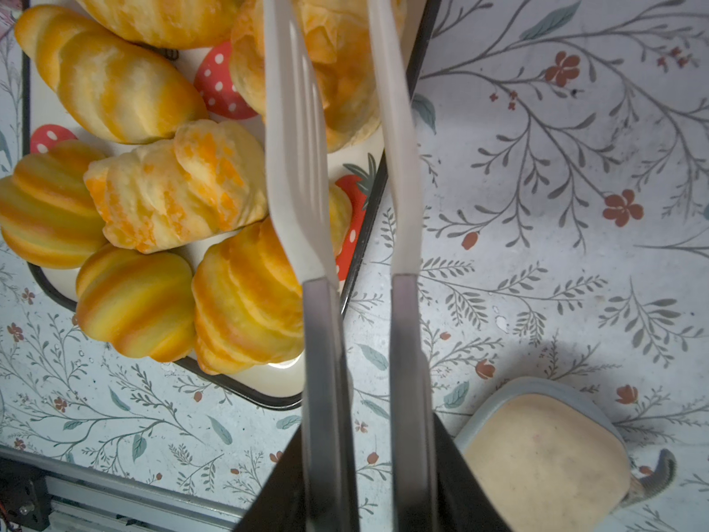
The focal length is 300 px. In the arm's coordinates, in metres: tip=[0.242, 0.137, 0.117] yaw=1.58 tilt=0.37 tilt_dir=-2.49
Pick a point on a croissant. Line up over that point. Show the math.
Croissant: pixel (122, 91)
Where the gripper would land: (410, 314)
Gap right in the image ≈ -0.164 m
Gap up in the image ≈ 0.126 m
Image right, in the arm's axes = (cos(yaw), sin(yaw)) = (cos(1.58), sin(1.58)) = (-0.009, 1.000)
Image up, in the arm's axes = (-sin(yaw), cos(yaw)) = (-1.000, -0.009)
Move = gap right × image right + gap up × image up = -0.164 × (-0.009, 1.000) + 0.126 × (-1.000, -0.009) = (-0.125, -0.165) m
New position = tip + move = (0.242, 0.137) + (-0.125, -0.165) = (0.117, -0.028) m
Length of the move = √((-0.125)² + (-0.165)²) = 0.207 m
Lined up before moving (within 0.02 m)? 0.207 ≥ 0.02, so no
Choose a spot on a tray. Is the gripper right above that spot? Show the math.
Tray: pixel (270, 385)
Where the gripper would land: (410, 314)
Gap right in the image ≈ -0.102 m
Gap up in the image ≈ -0.056 m
Image right, in the arm's axes = (cos(yaw), sin(yaw)) = (cos(1.58), sin(1.58)) = (-0.009, 1.000)
Image up, in the arm's axes = (-sin(yaw), cos(yaw)) = (-1.000, -0.009)
Move = gap right × image right + gap up × image up = -0.102 × (-0.009, 1.000) + (-0.056) × (-1.000, -0.009) = (0.057, -0.101) m
New position = tip + move = (0.242, 0.137) + (0.057, -0.101) = (0.299, 0.036) m
Length of the move = √(0.057² + (-0.101)²) = 0.116 m
Lined up (within 0.02 m)? 0.116 ≥ 0.02, so no
